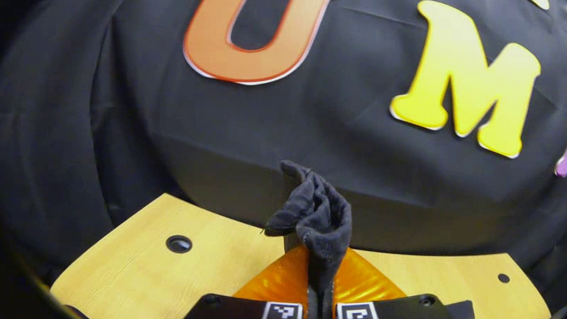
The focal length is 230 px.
Say how far the spot at pixel (465, 199) is from the black cloth wall at (313, 105).
Approximately 16.7 inches
Between the spot at pixel (470, 122) and the spot at pixel (239, 56), what's the distance?
Approximately 19.2 inches
Which is nearer to us in this shot, the spot at pixel (465, 199) or the spot at pixel (368, 246)?
The spot at pixel (465, 199)
What's the z-distance of the black cloth wall at (313, 105) from the camera?
Approximately 15.1 inches
Estimate the distance from the camera to the spot at pixel (234, 172).
Approximately 17.6 inches
